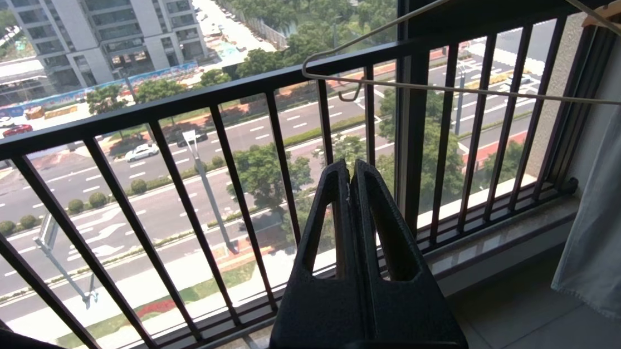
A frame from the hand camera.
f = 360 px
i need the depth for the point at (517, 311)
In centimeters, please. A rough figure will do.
147 centimeters
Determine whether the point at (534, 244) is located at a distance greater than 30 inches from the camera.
Yes
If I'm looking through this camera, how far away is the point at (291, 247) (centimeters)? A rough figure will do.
125 centimeters
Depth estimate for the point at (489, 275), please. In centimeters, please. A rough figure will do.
156 centimeters
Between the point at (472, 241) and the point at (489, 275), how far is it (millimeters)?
213 millimeters
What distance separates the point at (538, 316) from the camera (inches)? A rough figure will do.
57 inches
